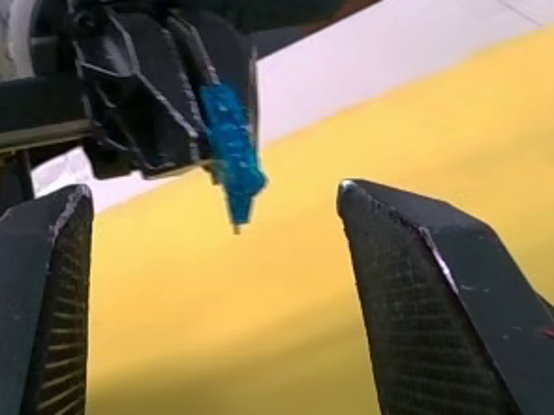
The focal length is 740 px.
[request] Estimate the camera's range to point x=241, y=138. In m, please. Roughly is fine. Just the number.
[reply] 0.11
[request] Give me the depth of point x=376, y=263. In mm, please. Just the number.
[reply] 94
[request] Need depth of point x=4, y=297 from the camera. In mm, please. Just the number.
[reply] 67
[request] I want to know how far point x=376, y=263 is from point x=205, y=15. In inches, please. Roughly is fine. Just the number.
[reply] 4
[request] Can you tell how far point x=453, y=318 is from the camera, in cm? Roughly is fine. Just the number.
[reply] 7
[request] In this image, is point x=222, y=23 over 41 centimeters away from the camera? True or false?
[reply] False.
